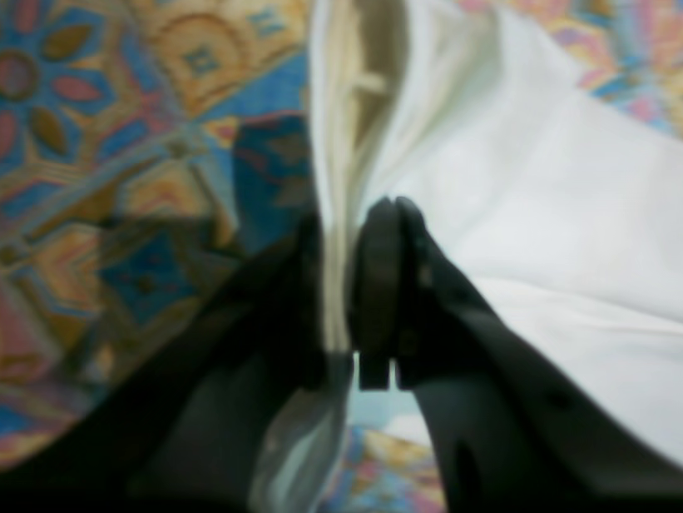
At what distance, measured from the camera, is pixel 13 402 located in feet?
0.623

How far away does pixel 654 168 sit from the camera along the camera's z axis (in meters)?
0.178

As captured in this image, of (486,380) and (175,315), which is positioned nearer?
(486,380)

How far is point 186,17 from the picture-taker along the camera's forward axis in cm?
17.3

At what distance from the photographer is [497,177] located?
169 millimetres

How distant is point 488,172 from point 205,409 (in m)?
0.138

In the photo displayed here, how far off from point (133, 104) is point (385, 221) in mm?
125

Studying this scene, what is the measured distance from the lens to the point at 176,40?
0.571 feet

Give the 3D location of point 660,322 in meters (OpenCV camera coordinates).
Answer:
(0.136, 0.028, 0.185)

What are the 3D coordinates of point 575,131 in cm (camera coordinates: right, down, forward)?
(9.1, -4.9, 17.2)

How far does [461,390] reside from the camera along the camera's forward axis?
7.8cm

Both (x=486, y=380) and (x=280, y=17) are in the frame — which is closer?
(x=486, y=380)

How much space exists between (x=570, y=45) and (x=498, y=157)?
0.199 ft

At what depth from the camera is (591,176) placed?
0.571 ft

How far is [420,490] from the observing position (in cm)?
20.3

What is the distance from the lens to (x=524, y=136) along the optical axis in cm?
16.8

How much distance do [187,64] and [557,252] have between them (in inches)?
6.40

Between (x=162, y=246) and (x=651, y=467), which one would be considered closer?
(x=651, y=467)

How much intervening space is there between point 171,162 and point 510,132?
131 mm

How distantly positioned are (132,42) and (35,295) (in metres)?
0.106

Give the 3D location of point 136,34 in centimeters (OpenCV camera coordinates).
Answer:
(-7.8, -8.4, 17.4)
